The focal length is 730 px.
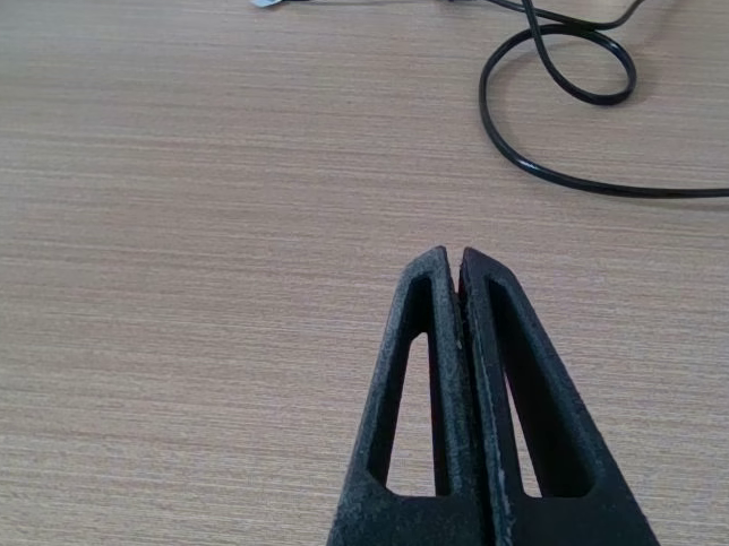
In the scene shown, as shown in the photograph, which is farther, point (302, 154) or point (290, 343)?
point (302, 154)

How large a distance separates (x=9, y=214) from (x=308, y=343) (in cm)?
13.4

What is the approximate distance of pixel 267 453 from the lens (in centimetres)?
21.0

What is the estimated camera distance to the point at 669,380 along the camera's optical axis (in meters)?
0.225

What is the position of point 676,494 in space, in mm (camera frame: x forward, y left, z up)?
(199, -86, -62)

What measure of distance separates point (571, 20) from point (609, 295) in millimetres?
182

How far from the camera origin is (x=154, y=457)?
8.26 inches

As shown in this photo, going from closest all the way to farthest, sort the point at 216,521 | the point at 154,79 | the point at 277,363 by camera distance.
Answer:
the point at 216,521
the point at 277,363
the point at 154,79

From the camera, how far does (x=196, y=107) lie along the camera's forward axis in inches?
13.04

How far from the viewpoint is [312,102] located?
33.3cm

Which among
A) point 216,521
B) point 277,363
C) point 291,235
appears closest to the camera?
point 216,521

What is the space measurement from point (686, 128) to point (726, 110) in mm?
26

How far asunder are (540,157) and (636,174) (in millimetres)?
39

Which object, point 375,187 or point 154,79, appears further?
point 154,79

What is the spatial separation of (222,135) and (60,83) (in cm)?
9.0

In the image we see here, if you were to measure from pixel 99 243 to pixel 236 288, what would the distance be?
0.190 ft

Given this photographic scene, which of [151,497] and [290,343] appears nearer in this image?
[151,497]

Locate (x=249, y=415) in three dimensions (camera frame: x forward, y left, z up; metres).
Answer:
(0.219, 0.034, -0.043)

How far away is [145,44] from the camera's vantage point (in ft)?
1.212

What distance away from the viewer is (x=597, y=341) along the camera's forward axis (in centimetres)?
23.7

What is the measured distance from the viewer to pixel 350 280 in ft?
0.845

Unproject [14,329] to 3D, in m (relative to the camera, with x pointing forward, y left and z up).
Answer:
(0.244, 0.115, -0.019)

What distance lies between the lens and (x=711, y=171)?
0.298m
